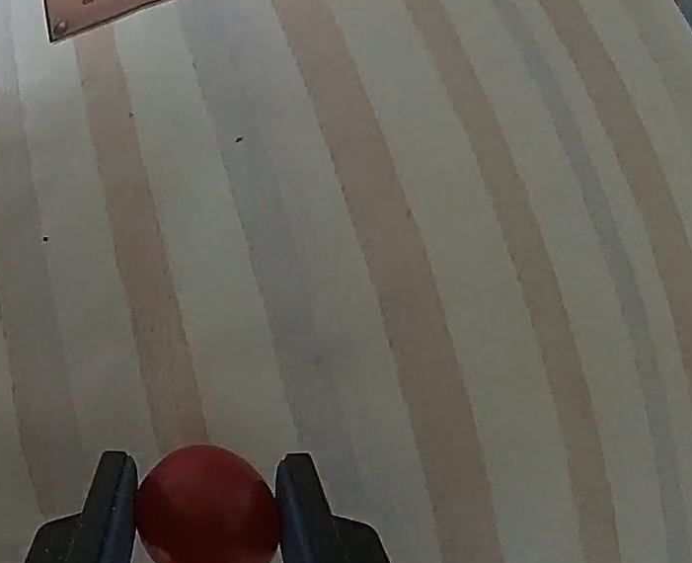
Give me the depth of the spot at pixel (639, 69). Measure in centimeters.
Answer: 17.2 cm
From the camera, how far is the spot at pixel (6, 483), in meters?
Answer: 0.143 m
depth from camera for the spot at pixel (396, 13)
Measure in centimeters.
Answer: 17.2 cm
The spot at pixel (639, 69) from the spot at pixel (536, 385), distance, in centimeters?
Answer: 10.5 cm
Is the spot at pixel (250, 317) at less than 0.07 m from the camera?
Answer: No
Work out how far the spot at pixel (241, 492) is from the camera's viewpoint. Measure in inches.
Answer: 4.2 in
